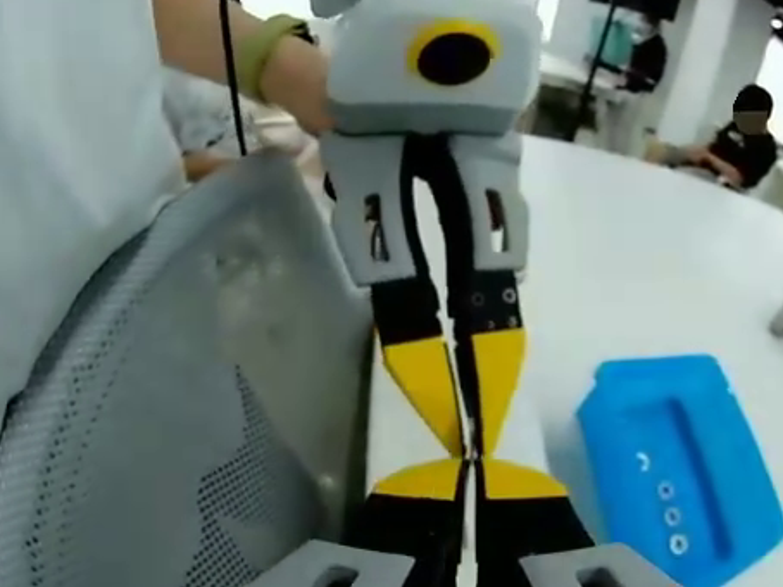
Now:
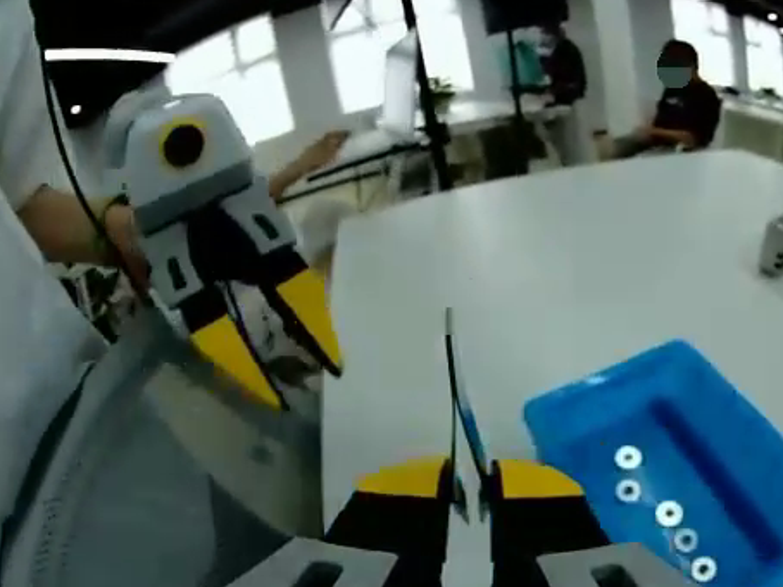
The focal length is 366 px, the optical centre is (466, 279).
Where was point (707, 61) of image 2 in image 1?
[779, 116]
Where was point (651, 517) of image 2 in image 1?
[653, 488]
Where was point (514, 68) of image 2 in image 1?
[603, 41]
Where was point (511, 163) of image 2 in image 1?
[565, 125]
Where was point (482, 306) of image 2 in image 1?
[545, 260]
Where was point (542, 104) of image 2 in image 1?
[613, 84]
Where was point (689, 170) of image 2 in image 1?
[736, 211]
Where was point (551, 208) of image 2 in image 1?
[613, 192]
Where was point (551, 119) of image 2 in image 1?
[615, 101]
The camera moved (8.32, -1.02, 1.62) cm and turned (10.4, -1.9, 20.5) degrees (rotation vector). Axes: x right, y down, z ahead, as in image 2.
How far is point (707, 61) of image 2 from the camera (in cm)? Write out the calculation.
Same point in image 1: (779, 116)
Lens distortion: too large to triangulate
Estimated depth ≈ 354.3 cm
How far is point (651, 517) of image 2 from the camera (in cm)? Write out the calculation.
Same point in image 1: (653, 488)
Lens distortion: too large to triangulate
Estimated depth ≈ 16.0 cm
